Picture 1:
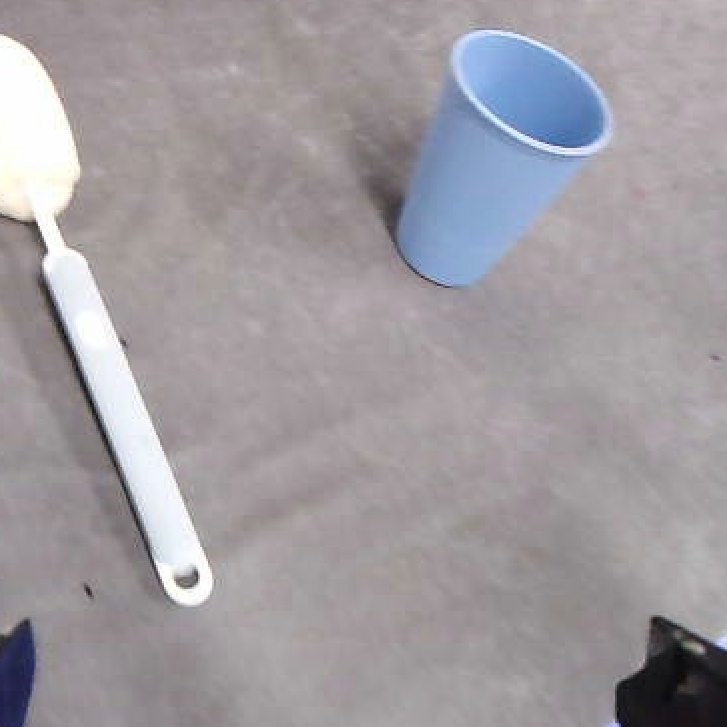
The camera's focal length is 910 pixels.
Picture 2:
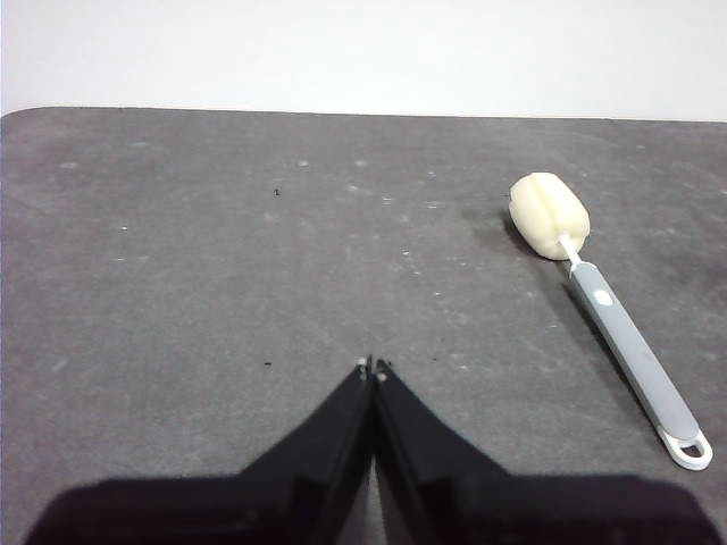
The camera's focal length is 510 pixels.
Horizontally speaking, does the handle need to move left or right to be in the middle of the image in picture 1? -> right
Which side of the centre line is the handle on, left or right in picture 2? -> right
